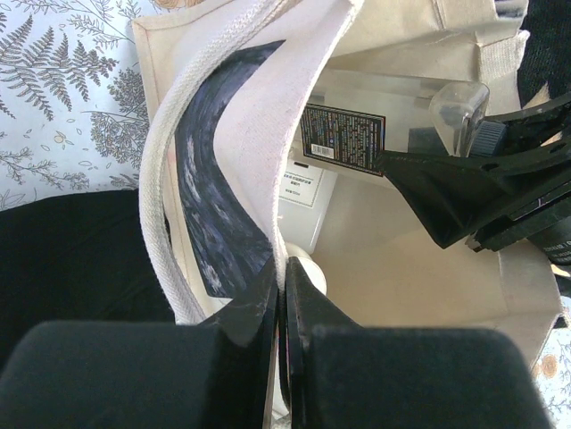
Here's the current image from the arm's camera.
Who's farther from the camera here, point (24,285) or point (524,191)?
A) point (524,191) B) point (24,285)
B) point (24,285)
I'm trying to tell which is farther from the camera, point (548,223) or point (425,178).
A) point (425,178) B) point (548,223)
A) point (425,178)
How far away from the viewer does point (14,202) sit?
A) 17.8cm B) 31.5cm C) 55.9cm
B) 31.5cm
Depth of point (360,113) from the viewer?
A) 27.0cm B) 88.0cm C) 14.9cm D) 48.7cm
A) 27.0cm
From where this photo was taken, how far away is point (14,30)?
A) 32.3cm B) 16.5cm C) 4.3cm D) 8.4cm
A) 32.3cm
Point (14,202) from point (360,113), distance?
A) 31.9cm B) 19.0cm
A) 31.9cm
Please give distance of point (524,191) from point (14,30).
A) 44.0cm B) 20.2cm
A) 44.0cm
